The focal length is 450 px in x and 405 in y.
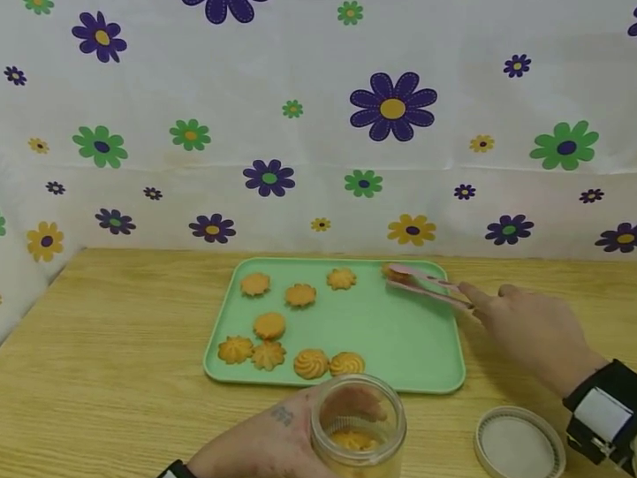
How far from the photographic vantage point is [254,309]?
613 millimetres

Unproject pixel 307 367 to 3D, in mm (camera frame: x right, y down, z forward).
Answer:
(-13, 165, 537)

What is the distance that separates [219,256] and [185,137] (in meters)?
0.239

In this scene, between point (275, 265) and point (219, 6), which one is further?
point (275, 265)

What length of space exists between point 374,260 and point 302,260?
0.108 meters

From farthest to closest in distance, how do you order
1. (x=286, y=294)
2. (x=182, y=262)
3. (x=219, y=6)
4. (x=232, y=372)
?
(x=182, y=262) → (x=286, y=294) → (x=232, y=372) → (x=219, y=6)

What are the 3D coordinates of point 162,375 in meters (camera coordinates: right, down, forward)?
(-0.186, 0.180, 0.549)

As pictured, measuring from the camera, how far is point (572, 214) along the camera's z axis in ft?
1.969

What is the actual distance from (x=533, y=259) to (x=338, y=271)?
0.286 m

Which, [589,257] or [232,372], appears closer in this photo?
[232,372]

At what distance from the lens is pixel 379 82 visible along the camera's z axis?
495mm

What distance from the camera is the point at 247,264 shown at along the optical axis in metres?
0.679

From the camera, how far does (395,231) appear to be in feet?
2.175

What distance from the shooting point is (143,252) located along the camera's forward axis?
0.740 metres

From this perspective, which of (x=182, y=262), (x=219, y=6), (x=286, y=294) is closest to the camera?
(x=219, y=6)

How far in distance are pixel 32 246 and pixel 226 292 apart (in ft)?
0.990

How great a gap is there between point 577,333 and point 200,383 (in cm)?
40.6

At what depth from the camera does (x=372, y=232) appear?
66.7 cm

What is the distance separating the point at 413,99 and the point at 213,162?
0.277 m

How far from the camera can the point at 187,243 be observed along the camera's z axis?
72.5 cm

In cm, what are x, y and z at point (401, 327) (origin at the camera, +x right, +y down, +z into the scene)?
(10.3, 12.2, 57.6)

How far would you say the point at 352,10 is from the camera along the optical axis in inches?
17.44

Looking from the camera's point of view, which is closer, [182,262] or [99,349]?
[99,349]
